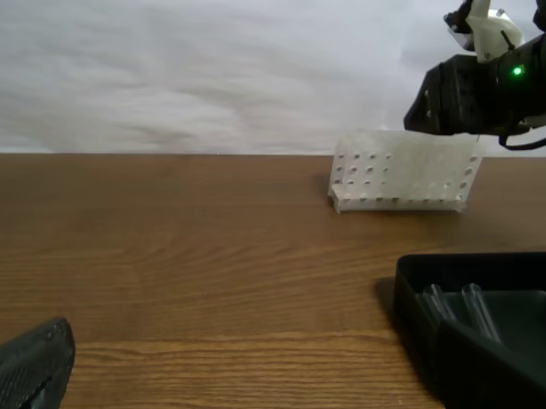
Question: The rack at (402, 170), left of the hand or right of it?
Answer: Right, that's it.

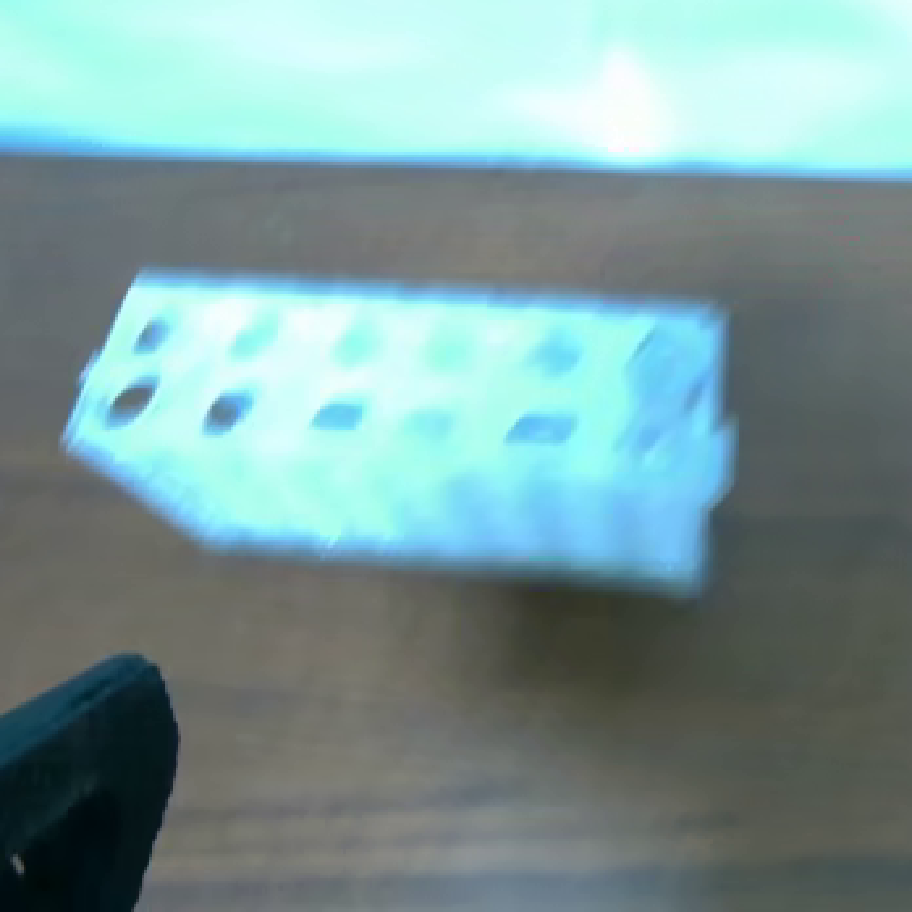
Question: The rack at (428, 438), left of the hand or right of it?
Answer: Left, that's it.

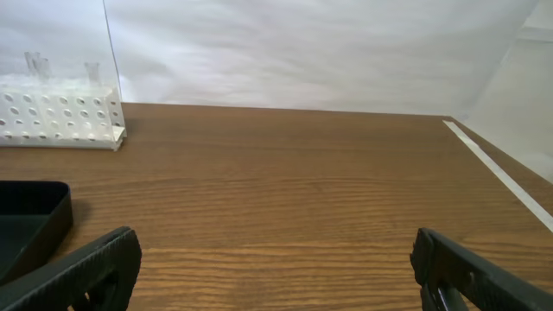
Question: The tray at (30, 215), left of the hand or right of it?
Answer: Left, that's it.

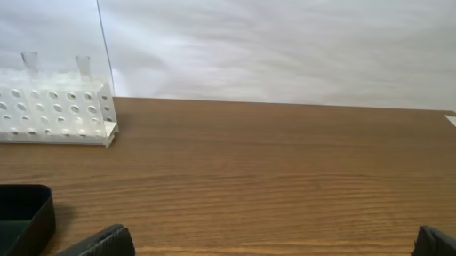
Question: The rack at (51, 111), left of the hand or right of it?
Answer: Left, that's it.

